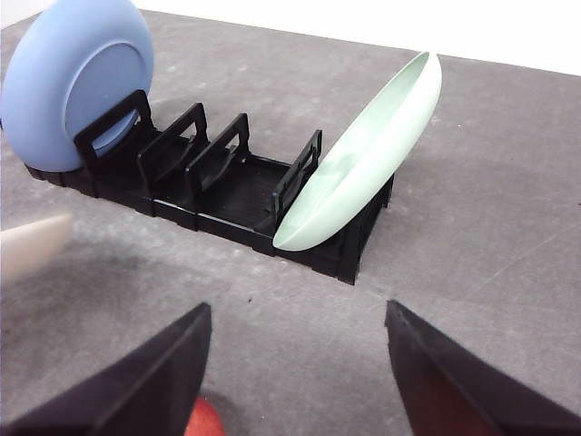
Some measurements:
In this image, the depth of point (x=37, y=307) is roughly 35.9 centimetres.
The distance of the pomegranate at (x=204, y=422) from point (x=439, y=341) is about 18.8 centimetres.
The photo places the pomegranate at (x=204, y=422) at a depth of 23.8 centimetres.
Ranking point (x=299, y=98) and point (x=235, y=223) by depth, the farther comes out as point (x=299, y=98).
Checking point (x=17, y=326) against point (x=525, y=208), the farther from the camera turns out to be point (x=525, y=208).
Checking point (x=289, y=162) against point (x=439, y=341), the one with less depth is point (x=439, y=341).
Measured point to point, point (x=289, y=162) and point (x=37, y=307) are 29.0 centimetres apart.
